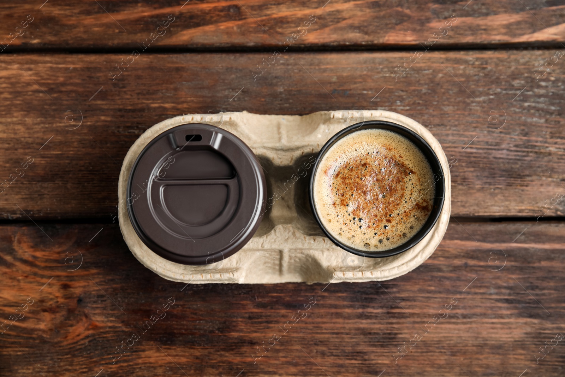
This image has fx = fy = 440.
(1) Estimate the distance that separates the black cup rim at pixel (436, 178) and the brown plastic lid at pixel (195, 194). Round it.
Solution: Just about 15 cm.
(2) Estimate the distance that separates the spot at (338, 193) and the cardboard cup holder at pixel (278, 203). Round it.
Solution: Just about 4 cm.
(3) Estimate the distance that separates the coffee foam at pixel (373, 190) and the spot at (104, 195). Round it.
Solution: Just about 21 cm.
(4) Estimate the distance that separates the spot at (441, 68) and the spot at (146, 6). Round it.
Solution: Just about 25 cm.
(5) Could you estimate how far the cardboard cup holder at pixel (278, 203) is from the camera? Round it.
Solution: Maybe 31 cm.
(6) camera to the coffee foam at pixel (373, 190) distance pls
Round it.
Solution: I'd say 29 cm.
